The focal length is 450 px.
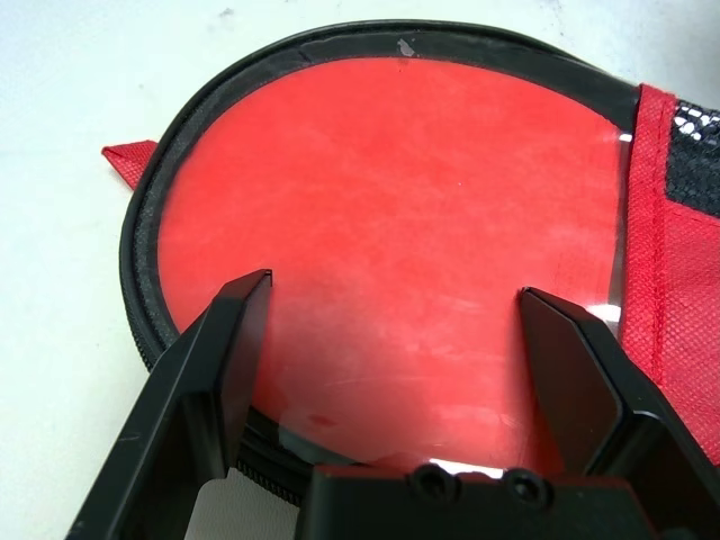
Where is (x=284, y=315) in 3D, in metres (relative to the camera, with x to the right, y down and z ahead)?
(-0.021, 0.012, 0.126)

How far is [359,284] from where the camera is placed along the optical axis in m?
0.130

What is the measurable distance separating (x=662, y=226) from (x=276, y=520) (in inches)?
5.65

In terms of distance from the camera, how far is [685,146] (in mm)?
156

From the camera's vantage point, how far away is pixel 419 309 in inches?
4.98

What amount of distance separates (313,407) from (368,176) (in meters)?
0.076

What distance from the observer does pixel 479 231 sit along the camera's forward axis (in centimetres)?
13.8

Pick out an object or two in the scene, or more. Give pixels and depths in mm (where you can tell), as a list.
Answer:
- clear plastic panel [453, 466]
- ping-pong paddle [395, 179]: 147 mm

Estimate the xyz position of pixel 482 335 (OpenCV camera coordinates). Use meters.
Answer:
(0.034, 0.017, 0.123)

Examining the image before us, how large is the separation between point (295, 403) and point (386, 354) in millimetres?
27

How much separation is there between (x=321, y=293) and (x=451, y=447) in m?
0.054

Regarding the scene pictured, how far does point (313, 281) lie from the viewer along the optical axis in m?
0.130

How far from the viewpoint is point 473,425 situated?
0.112m

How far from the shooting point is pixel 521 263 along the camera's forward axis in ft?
0.436

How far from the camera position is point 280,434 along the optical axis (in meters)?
0.113
